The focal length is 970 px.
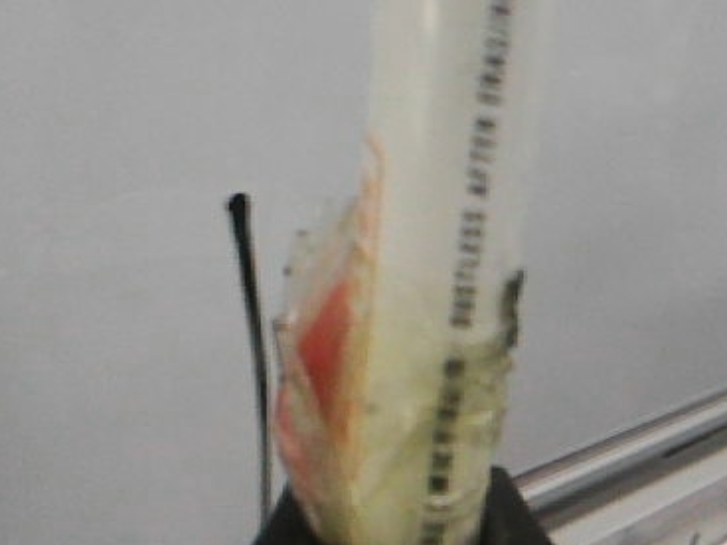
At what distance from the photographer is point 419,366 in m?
0.080

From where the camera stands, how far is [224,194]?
21.5cm

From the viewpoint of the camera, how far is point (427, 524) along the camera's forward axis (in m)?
0.085

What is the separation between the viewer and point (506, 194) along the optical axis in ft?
0.246

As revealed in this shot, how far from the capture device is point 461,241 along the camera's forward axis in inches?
2.97

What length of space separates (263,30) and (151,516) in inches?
4.96

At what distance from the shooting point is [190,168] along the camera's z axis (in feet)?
0.677

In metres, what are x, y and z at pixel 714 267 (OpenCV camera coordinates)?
(0.130, -0.002, 0.357)

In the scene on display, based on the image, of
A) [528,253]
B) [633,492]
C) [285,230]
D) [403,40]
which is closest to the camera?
[403,40]

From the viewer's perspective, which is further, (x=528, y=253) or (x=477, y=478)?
(x=528, y=253)

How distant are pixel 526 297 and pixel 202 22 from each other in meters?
0.145

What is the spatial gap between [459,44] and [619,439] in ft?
1.098

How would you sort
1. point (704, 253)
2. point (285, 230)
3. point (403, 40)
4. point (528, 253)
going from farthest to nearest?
point (704, 253) → point (528, 253) → point (285, 230) → point (403, 40)

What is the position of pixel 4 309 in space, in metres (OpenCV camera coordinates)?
(-0.071, 0.007, 0.198)

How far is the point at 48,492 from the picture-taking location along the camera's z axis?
0.227 m

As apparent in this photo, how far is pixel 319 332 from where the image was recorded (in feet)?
0.290

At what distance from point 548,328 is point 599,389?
5.3 cm

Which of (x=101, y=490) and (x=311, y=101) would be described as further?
(x=101, y=490)

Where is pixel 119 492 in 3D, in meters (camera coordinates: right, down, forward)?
(-0.059, 0.053, 0.239)

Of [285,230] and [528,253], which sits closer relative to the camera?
[285,230]

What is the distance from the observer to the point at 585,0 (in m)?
0.251

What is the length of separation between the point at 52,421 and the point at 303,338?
0.144 metres

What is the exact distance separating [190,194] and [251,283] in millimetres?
31
